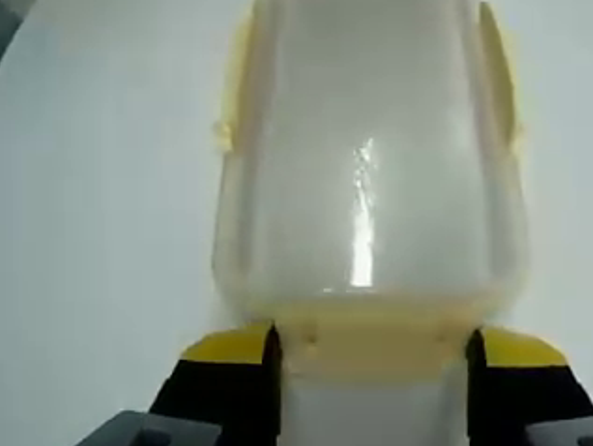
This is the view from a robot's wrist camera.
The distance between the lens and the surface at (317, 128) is 0.148 metres.
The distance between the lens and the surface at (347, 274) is 0.132 metres.
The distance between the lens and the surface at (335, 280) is 0.132 metres.
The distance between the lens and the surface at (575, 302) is 0.122 metres.
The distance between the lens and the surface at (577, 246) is 0.127 metres.
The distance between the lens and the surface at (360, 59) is 0.156 metres.
